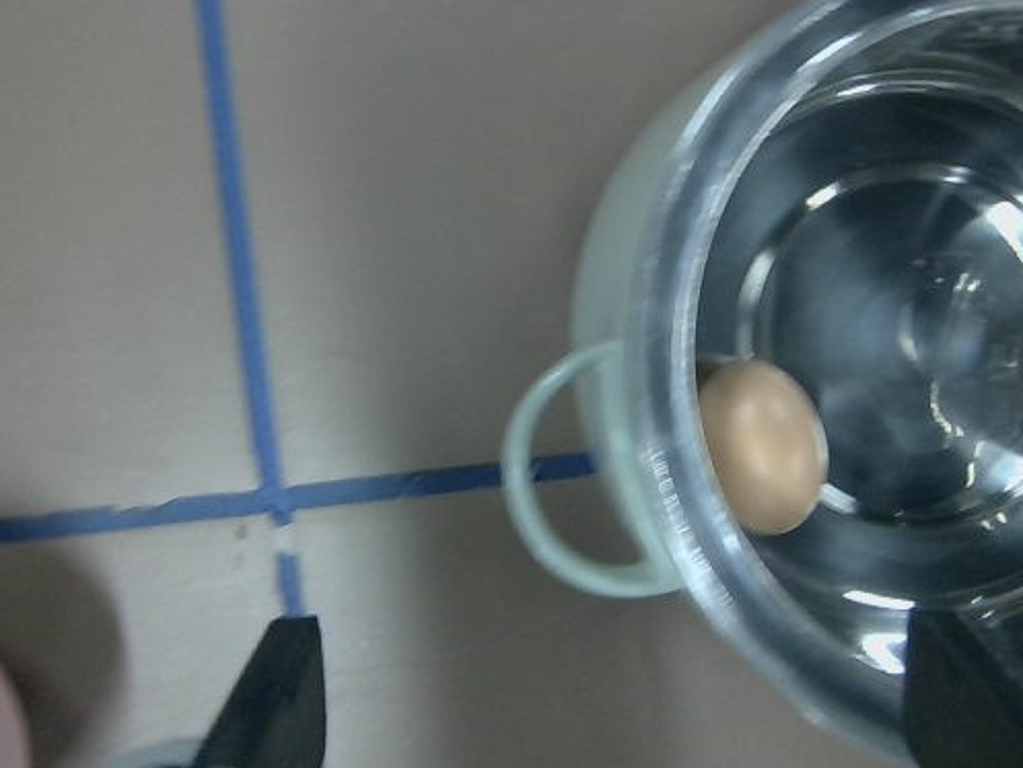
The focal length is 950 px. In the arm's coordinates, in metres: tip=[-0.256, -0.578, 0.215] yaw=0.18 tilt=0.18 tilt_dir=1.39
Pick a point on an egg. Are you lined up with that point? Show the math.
Egg: at (762, 425)
Where the gripper would land: (556, 520)
Offset right in the picture: about 0.071 m
Offset up in the picture: about 0.022 m
Picture right, in the arm's axes = (cos(yaw), sin(yaw)) = (cos(0.18), sin(0.18)) = (0.984, 0.179)
Picture up, in the arm's axes = (-sin(yaw), cos(yaw)) = (-0.179, 0.984)
Move = offset right * picture right + offset up * picture up = 0.071 * (0.984, 0.179) + 0.022 * (-0.179, 0.984) = (0.066, 0.034) m
New position = tip + move = (-0.256, -0.578) + (0.066, 0.034) = (-0.190, -0.544) m
Length of the move = sqrt(0.066^2 + 0.034^2) = 0.074 m
Lined up (within 0.02 m)? 0.074 >= 0.02, so no
